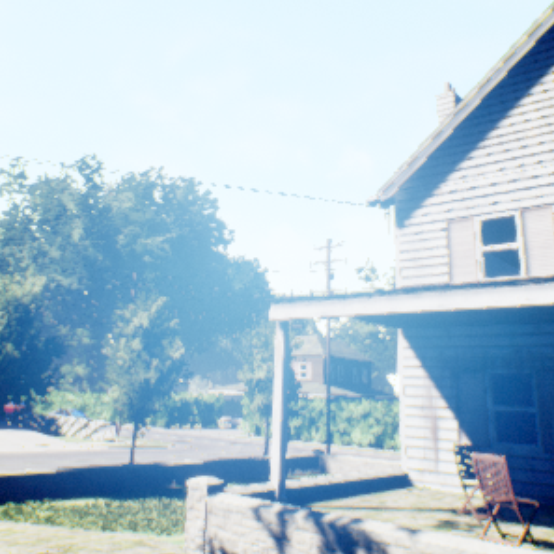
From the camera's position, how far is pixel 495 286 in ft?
28.7

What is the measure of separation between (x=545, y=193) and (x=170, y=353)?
16.0m

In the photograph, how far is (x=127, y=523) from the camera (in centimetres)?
1284

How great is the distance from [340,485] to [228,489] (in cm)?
317

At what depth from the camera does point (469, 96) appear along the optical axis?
1441cm

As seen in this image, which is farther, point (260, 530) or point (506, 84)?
point (506, 84)

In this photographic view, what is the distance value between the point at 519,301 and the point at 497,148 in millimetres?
6999

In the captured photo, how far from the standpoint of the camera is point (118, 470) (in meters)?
21.2

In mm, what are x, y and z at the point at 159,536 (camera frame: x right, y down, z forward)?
(-2097, 4470, 11159)

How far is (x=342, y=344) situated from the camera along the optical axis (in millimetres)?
72183

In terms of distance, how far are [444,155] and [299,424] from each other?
38.2 meters

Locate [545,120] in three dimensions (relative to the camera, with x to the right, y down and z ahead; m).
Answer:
(6.20, -3.69, 13.70)

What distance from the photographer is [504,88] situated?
14409mm

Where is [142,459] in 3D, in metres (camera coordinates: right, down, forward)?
(-6.82, 8.95, 31.29)

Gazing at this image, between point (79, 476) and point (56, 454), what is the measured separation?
1284 centimetres

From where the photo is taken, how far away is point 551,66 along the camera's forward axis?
13790 mm

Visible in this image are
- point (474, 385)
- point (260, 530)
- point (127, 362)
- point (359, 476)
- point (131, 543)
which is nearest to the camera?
point (260, 530)

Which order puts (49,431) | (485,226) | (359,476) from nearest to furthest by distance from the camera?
(359,476)
(485,226)
(49,431)

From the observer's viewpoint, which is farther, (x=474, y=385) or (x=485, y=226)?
(x=485, y=226)

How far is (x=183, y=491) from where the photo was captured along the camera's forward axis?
22.0 m

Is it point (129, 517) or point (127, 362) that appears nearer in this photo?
point (129, 517)

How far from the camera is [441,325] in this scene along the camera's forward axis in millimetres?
14210

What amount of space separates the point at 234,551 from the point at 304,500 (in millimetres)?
2669
